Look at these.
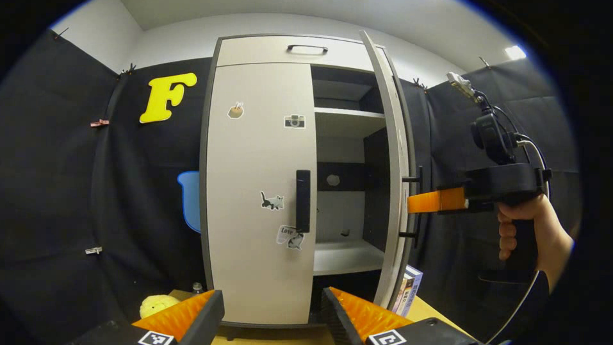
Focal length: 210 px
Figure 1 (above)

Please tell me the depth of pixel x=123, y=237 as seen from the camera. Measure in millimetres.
Around 653 millimeters.
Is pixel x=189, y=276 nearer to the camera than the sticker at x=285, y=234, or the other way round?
The sticker at x=285, y=234.
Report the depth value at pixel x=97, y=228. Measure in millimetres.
Around 553 millimeters.
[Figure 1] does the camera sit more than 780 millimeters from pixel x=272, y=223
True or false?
False.
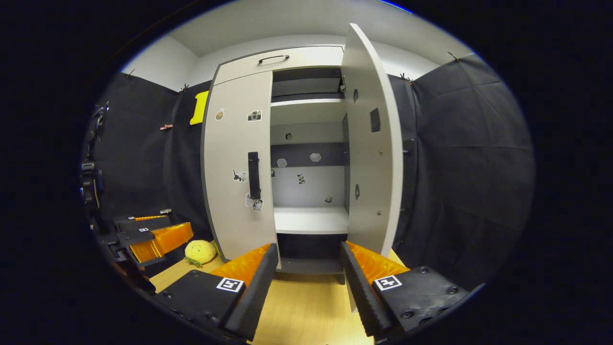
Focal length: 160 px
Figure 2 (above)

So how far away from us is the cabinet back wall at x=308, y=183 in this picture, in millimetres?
Around 691 millimeters.
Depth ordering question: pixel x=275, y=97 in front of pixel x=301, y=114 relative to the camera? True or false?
False.
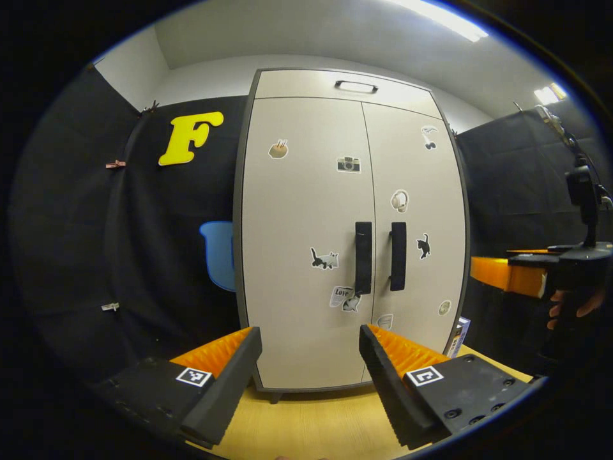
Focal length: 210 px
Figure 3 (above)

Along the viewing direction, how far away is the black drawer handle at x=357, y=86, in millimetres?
Around 403 millimeters.
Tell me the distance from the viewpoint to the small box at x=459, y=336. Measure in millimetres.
Around 438 millimeters.
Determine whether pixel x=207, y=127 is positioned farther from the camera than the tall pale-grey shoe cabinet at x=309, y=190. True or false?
True.
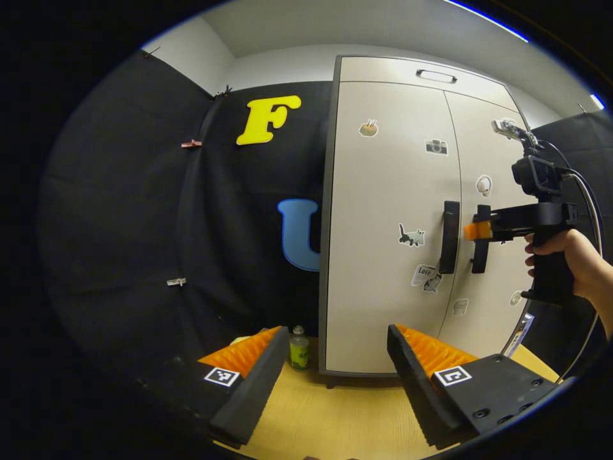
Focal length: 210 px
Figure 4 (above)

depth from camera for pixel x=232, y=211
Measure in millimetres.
Around 853 millimeters.
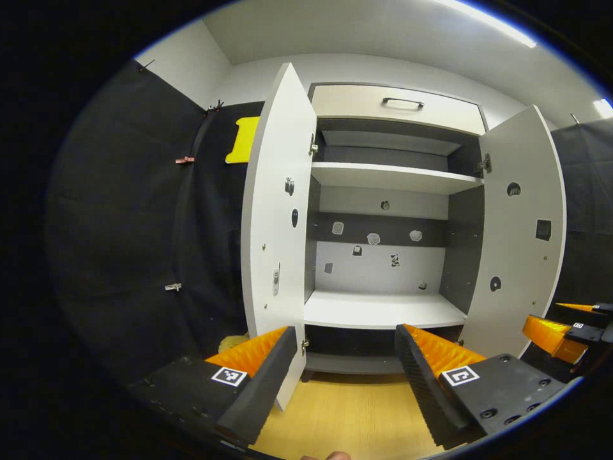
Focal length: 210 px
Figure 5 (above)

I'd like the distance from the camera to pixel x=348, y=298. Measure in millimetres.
Around 654 millimeters.
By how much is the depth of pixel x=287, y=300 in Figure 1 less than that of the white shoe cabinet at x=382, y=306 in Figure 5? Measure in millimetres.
138 millimeters.
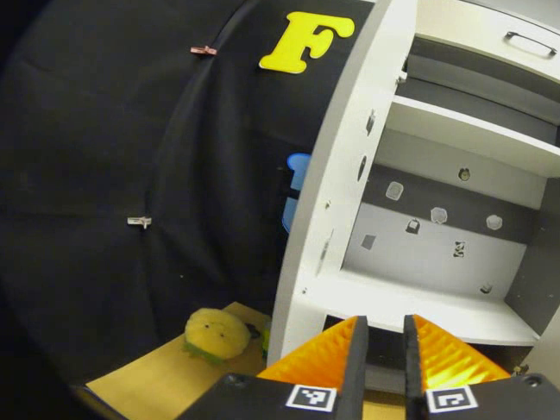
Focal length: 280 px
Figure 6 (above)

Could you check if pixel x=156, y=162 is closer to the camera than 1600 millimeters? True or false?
True.
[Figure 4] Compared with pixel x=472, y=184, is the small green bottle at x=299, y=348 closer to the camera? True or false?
False.
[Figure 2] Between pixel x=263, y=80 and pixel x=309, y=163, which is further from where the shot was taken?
Pixel x=309, y=163.
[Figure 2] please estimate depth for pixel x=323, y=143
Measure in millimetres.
Around 666 millimeters.
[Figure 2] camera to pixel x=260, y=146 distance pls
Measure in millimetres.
Around 278 millimeters.
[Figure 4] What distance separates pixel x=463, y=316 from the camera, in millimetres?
Around 315 millimeters.
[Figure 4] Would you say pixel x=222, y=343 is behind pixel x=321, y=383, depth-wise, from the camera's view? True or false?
True.
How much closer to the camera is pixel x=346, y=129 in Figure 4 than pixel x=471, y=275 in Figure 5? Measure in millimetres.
73 millimeters.
